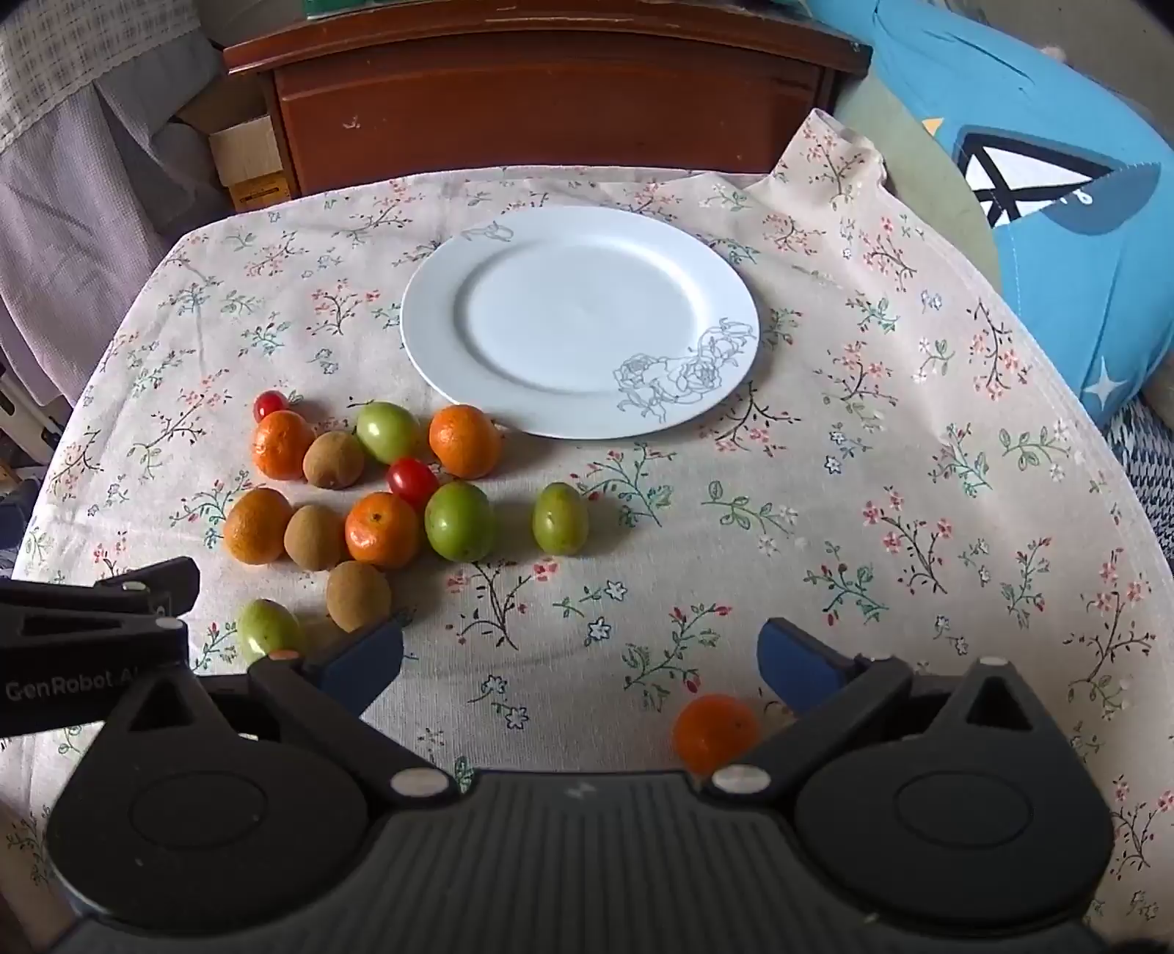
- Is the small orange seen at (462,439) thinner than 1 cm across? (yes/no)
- No
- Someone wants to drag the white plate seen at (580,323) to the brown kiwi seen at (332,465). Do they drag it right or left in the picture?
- Left
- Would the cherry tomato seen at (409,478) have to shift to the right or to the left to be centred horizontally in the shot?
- Right
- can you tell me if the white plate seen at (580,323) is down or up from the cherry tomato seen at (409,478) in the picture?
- Up
